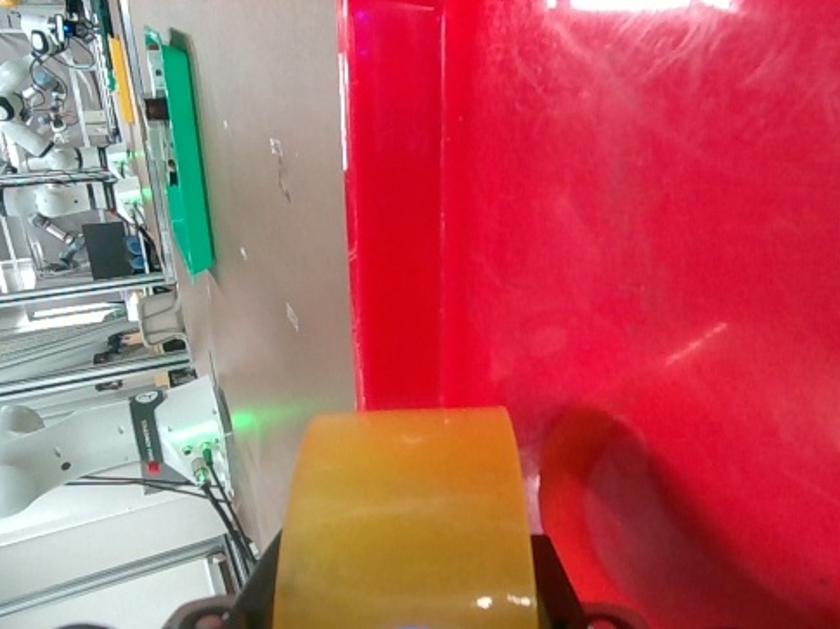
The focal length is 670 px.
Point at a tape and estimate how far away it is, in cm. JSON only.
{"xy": [400, 546], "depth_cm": 12.5}
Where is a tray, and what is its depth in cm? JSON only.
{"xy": [721, 215], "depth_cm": 13.1}
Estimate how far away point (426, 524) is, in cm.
12.8
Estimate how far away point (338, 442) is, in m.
0.15
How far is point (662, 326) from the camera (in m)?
0.15
